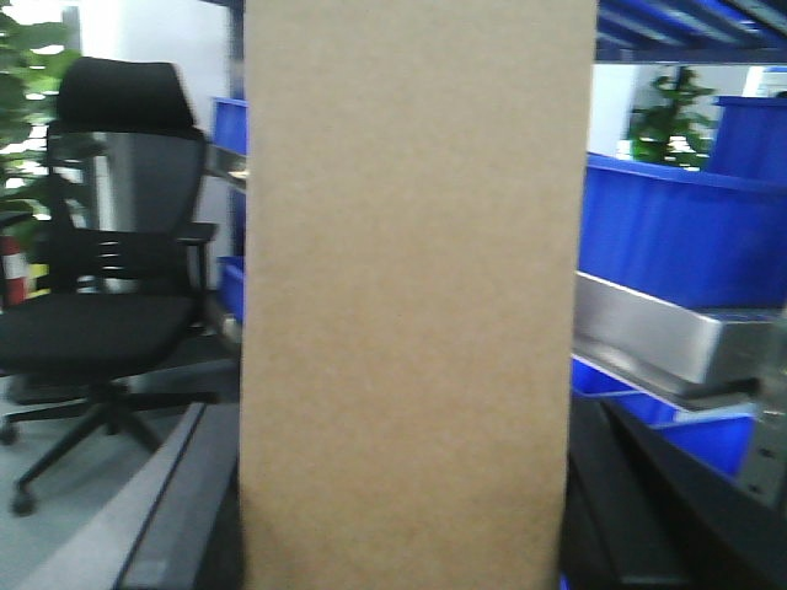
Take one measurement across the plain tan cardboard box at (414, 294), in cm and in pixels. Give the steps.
True size ≈ 4.7 cm
Edge pixels: (247, 292), (571, 297)
Size in the image = sqrt((571 - 247)^2 + (297 - 292)^2) = 324 px
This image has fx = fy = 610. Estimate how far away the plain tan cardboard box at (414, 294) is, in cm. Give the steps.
Distance from the camera = focal length * true size / size in the image = 610 * 4.7 / 324 = 8.8 cm
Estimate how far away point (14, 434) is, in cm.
195.0
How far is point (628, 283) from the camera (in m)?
0.79
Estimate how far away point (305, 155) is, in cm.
8.5
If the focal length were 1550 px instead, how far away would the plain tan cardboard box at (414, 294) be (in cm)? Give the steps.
Distance from the camera = focal length * true size / size in the image = 1550 * 4.7 / 324 = 22.5 cm
